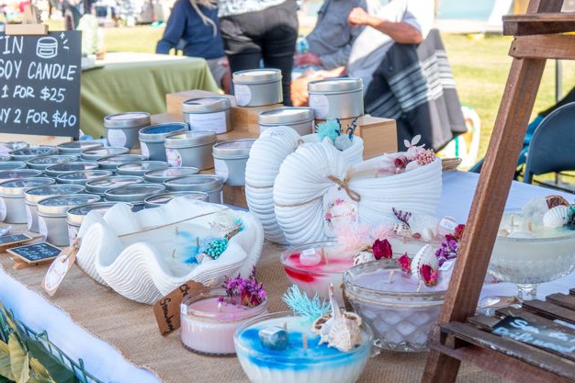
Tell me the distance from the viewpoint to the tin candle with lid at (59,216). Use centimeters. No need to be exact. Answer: Its depth is about 167 centimeters.
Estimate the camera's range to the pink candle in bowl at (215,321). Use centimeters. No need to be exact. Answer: Roughly 128 centimeters from the viewpoint.
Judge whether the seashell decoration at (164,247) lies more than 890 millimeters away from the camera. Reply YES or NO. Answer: YES
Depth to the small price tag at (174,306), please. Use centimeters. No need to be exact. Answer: It's roughly 134 centimeters from the lens.
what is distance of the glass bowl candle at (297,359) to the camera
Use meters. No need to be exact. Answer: It's 1.16 meters away.
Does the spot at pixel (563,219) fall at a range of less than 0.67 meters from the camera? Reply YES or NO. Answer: NO
